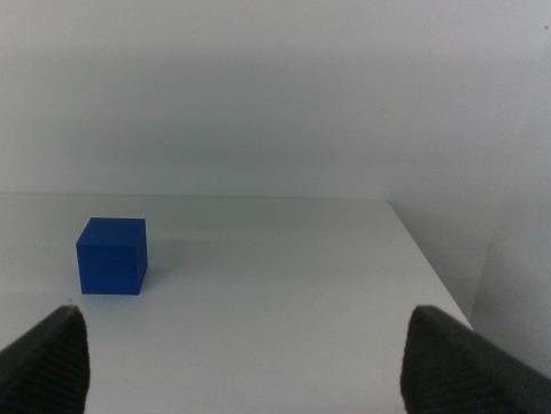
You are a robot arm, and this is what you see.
the blue cube offset left or right:
Left 10 cm
depth at the blue cube:
44 cm
